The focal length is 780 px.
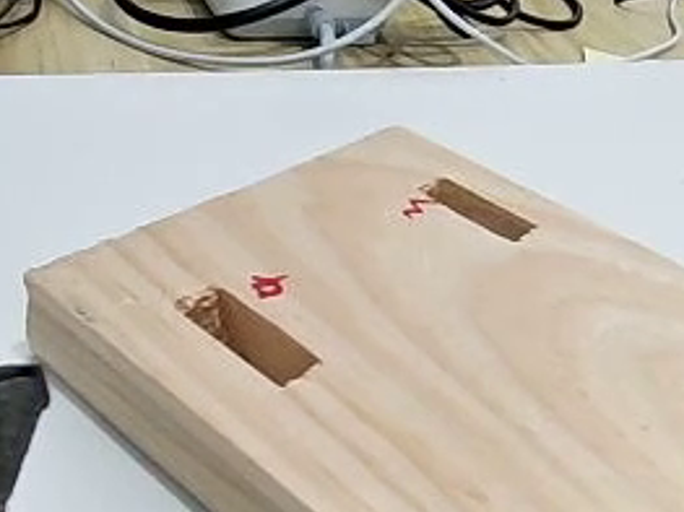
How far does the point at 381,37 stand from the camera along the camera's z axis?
0.46 meters

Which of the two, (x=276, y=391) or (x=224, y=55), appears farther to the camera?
(x=224, y=55)

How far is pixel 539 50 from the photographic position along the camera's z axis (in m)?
0.48

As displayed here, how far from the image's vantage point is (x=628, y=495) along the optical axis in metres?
0.15

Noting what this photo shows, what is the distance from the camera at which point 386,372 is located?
176 mm

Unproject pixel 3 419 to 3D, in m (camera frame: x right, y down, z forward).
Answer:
(-0.037, 0.019, 0.090)

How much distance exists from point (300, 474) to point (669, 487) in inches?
3.03

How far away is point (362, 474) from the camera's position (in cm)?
15.2

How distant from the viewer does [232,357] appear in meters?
0.18

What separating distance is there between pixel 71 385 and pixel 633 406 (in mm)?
136

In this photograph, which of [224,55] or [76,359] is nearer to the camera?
[76,359]

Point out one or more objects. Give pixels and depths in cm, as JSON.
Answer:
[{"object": "board", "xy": [534, 430], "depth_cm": 16.4}]

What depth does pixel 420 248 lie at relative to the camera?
0.719ft

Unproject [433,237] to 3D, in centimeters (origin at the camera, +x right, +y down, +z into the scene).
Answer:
(2.6, -0.5, 22.5)

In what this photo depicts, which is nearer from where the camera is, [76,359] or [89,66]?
[76,359]

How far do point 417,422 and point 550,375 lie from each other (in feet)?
0.12

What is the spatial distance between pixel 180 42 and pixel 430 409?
30.9 cm

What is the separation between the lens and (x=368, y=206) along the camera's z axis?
23.5 cm
